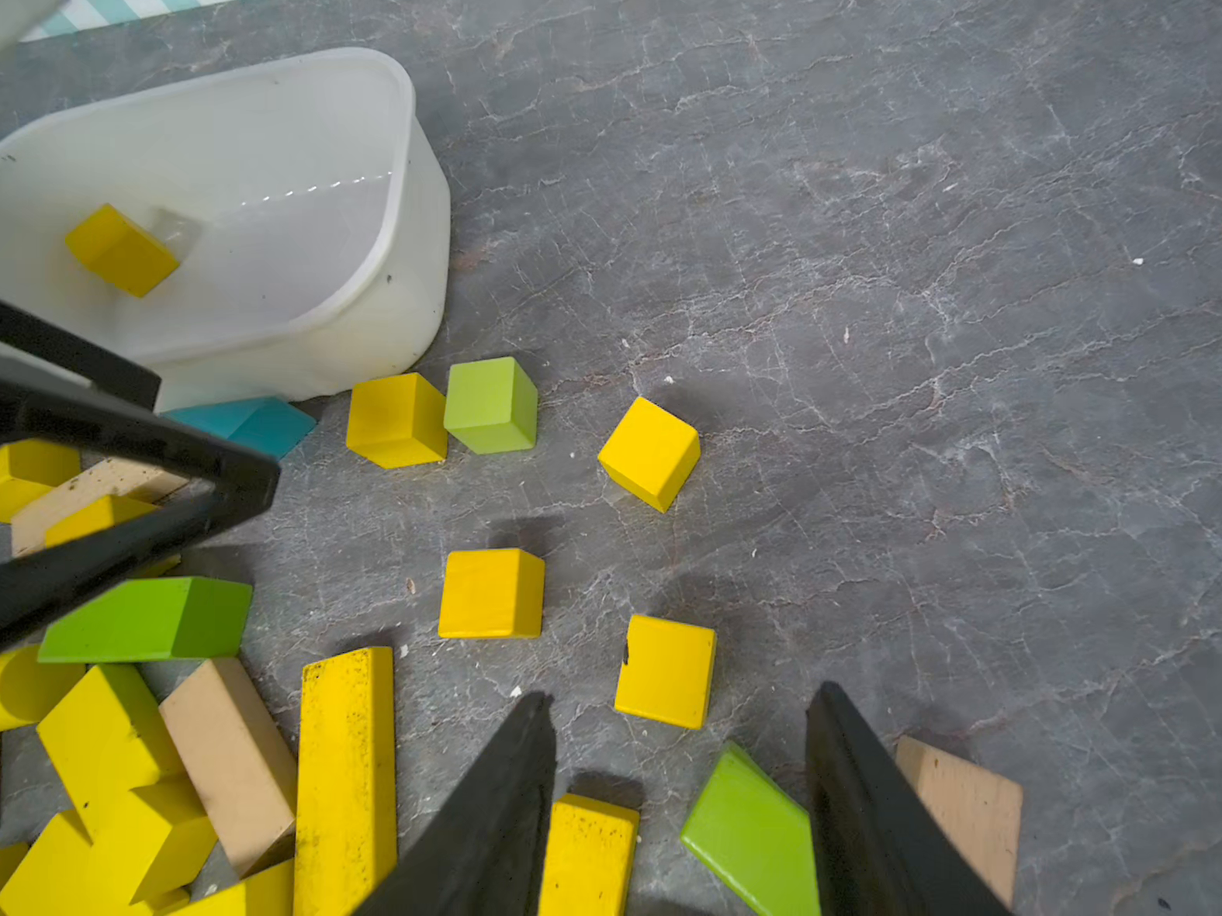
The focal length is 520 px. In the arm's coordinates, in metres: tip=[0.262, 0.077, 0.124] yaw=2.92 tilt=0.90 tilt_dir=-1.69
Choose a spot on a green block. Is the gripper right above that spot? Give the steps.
Green block: pixel (492, 390)
Going straight down, the gripper lands at: (709, 714)
Offset right in the image ≈ -0.092 m
Offset up in the image ≈ 0.119 m
Image right, in the arm's axes = (cos(yaw), sin(yaw)) = (cos(2.92), sin(2.92)) = (-0.976, 0.220)
Image up, in the arm's axes = (-sin(yaw), cos(yaw)) = (-0.220, -0.976)
Move = offset right × image right + offset up × image up = -0.092 × (-0.976, 0.220) + 0.119 × (-0.220, -0.976) = (0.064, -0.136) m
Goal = tip + move = (0.262, 0.077) + (0.064, -0.136) = (0.326, -0.059) m
Length of the move = √(0.064² + (-0.136)²) = 0.150 m
Lined up (within 0.02 m)? 0.150 ≥ 0.02, so no
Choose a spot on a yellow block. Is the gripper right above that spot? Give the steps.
Yellow block: pixel (347, 749)
Going straight down, the gripper lands at: (709, 714)
Offset right in the image ≈ -0.139 m
Offset up in the image ≈ -0.013 m
Image right, in the arm's axes = (cos(yaw), sin(yaw)) = (cos(2.92), sin(2.92)) = (-0.976, 0.220)
Image up, in the arm's axes = (-sin(yaw), cos(yaw)) = (-0.220, -0.976)
Move = offset right × image right + offset up × image up = -0.139 × (-0.976, 0.220) + (-0.013) × (-0.220, -0.976) = (0.139, -0.018) m
Goal = tip + move = (0.262, 0.077) + (0.139, -0.018) = (0.401, 0.059) m
Length of the move = √(0.139² + (-0.018)²) = 0.140 m
Lined up (within 0.02 m)? 0.140 ≥ 0.02, so no
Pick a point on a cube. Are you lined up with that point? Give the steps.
Cube: pixel (492, 584)
Going straight down, the gripper lands at: (709, 714)
Offset right in the image ≈ -0.082 m
Offset up in the image ≈ 0.041 m
Image right, in the arm's axes = (cos(yaw), sin(yaw)) = (cos(2.92), sin(2.92)) = (-0.976, 0.220)
Image up, in the arm's axes = (-sin(yaw), cos(yaw)) = (-0.220, -0.976)
Move = offset right × image right + offset up × image up = -0.082 × (-0.976, 0.220) + 0.041 × (-0.220, -0.976) = (0.071, -0.058) m
Goal = tip + move = (0.262, 0.077) + (0.071, -0.058) = (0.333, 0.019) m
Length of the move = √(0.071² + (-0.058)²) = 0.092 m
Lined up (within 0.02 m)? 0.092 ≥ 0.02, so no
